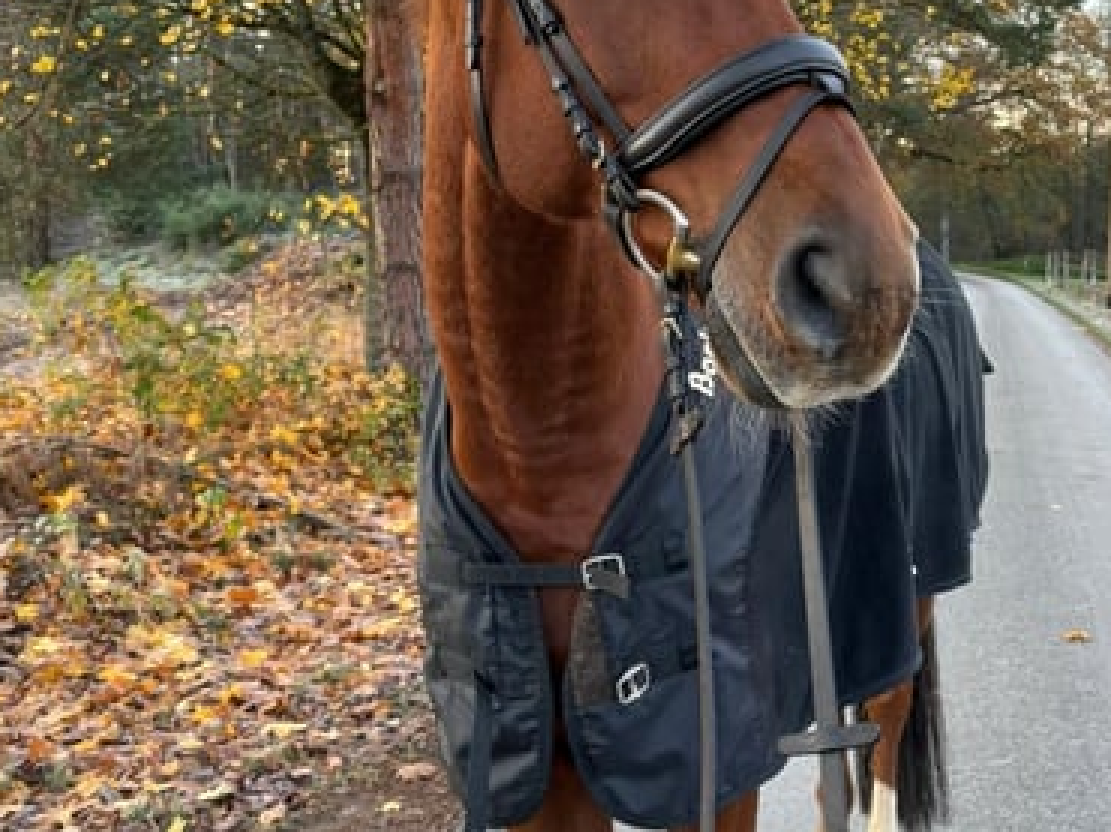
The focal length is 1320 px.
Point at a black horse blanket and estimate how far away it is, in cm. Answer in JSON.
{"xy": [752, 587], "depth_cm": 152.2}
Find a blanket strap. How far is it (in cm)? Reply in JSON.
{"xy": [484, 695], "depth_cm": 148.1}
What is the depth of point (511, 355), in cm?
142.9
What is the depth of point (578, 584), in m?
1.47
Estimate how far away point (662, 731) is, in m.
1.46
